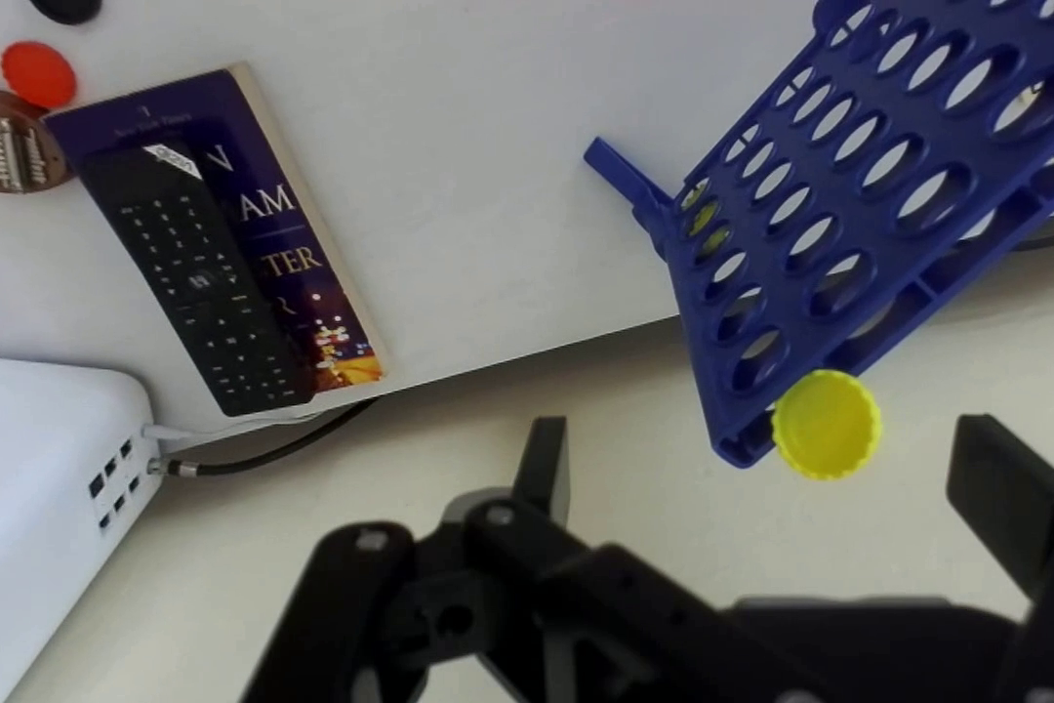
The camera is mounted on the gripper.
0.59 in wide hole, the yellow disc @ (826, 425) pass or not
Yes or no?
No
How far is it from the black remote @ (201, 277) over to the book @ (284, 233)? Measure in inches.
The distance is about 1.9 in.
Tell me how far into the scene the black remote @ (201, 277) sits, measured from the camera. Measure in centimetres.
Maybe 38.1 cm.
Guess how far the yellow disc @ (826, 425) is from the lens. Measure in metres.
I'd say 0.205 m.
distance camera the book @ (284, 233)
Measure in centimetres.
I'd say 39.8 cm.
